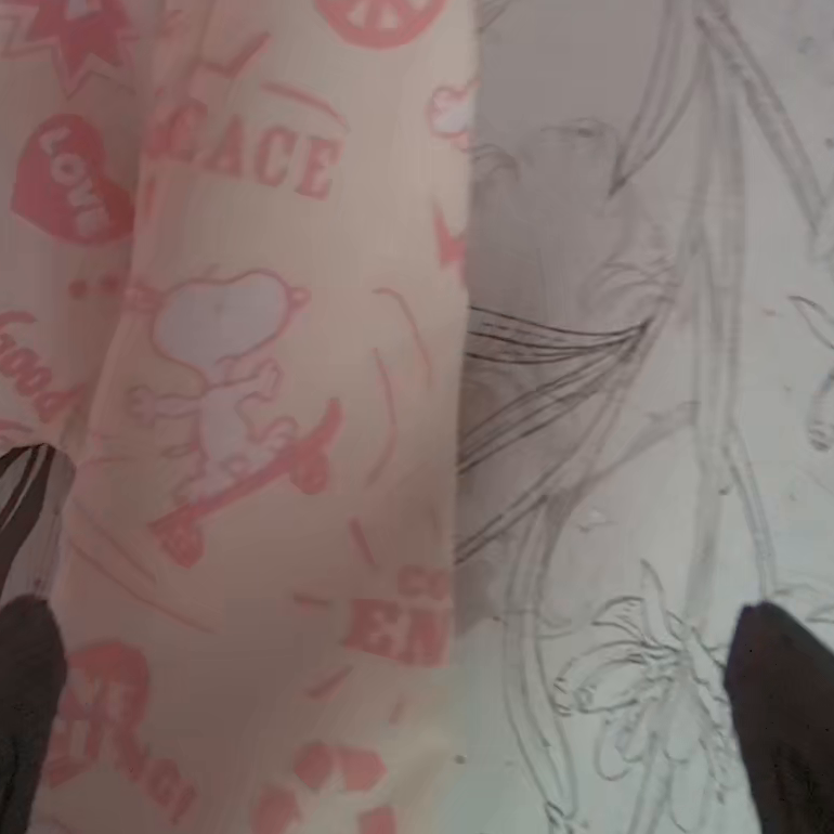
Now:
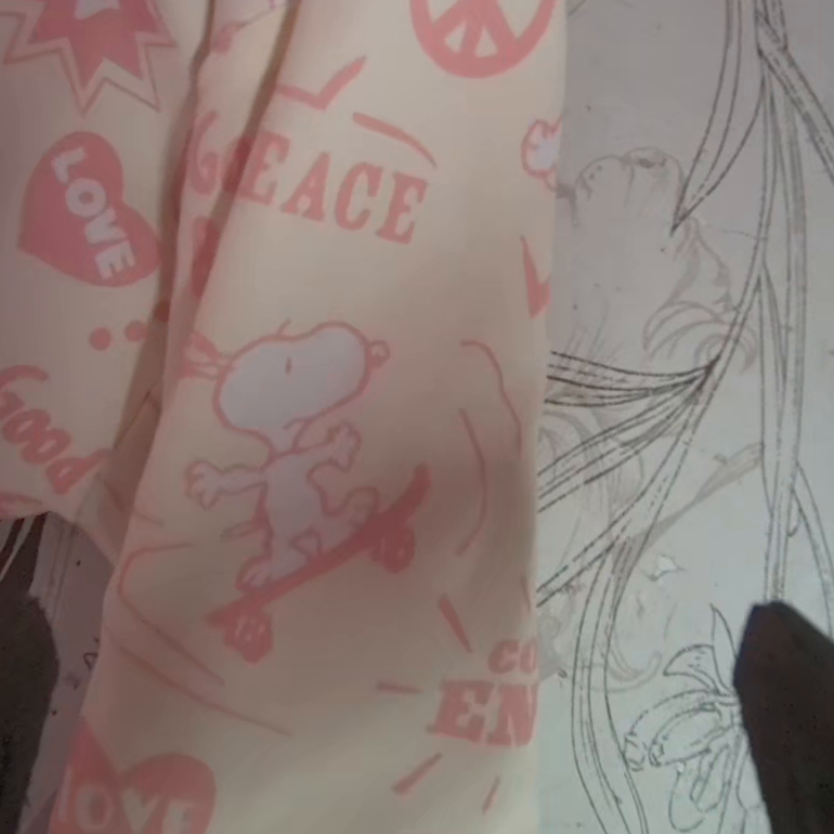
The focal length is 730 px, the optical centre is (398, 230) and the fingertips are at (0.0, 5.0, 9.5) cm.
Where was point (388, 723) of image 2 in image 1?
[303, 632]
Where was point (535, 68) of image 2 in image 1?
[438, 38]
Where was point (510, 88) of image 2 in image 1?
[414, 57]
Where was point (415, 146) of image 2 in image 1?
[326, 111]
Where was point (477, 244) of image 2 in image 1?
[388, 200]
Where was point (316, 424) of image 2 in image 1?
[244, 360]
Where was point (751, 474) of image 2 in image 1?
[683, 432]
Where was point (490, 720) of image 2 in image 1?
[398, 640]
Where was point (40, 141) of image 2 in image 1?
[31, 121]
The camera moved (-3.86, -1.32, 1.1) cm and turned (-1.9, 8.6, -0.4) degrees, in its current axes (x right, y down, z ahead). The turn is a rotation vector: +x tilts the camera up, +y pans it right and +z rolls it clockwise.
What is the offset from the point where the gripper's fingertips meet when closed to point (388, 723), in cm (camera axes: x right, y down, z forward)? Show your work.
Match in image 1: (303, 632)
Lens distortion: small
With the camera's turn undone = (303, 632) rotated by (1.9, -8.6, 0.4) degrees = (188, 612)
Parallax in x = 188 - 388 = -200 px
Pixels from centre = 188 - 398 = -210 px
Depth = (focal length * move right - pixels from centre * move ahead) / parallax = (730 * (-3.86) - (-210) * 1.1) / (-200) = (-2817.8 - (-231)) / (-200) = -2586.8 / (-200) = 12.9 cm
Right of the camera ≈ -0.2 cm
Down from the camera ≈ 8.2 cm
Offset = (right, down, depth) - fingertips = (-0.2, 8.2, 12.9) - (0.0, 5.0, 9.5) = (-0.2, 3.2, 3.4) cm
Would the fingertips close on that exact spot? no
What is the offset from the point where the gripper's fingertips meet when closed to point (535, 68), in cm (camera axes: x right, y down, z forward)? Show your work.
Match in image 1: (438, 38)
Lens distortion: small
With the camera's turn undone = (438, 38) rotated by (1.9, -8.6, 0.4) degrees = (329, 11)
Parallax in x = 329 - 535 = -206 px
Pixels from centre = 329 - 398 = -69 px
Depth = (focal length * move right - pixels from centre * move ahead) / parallax = (730 * (-3.86) - (-69) * 1.1) / (-206) = (-2817.8 - (-75.9)) / (-206) = -2741.9 / (-206) = 13.3 cm
Right of the camera ≈ 2.5 cm
Down from the camera ≈ -2.8 cm
Offset = (right, down, depth) - fingertips = (2.5, -2.8, 13.3) - (0.0, 5.0, 9.5) = (2.5, -7.8, 3.8) cm
Would the fingertips close on that exact spot? no
